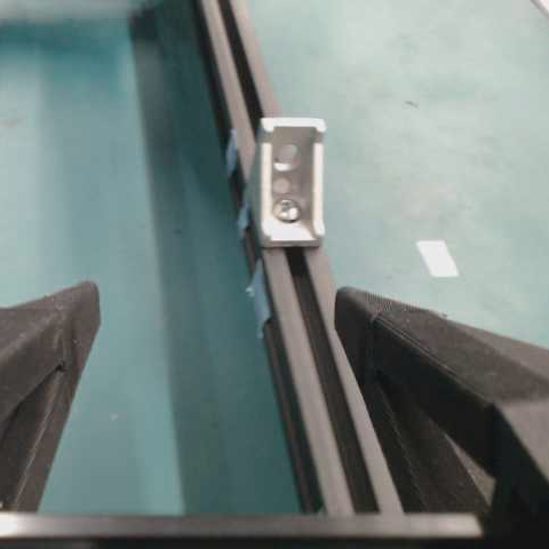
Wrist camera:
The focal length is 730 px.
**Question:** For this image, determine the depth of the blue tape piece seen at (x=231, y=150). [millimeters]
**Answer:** 256 mm

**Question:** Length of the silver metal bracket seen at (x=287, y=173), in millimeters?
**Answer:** 38 mm

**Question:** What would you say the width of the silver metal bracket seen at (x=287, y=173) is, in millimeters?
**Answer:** 22 mm

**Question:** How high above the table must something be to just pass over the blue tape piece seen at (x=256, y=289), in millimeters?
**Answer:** 30 mm

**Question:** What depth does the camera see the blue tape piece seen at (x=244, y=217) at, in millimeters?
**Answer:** 238 mm

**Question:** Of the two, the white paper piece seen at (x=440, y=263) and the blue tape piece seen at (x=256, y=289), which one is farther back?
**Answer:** The white paper piece

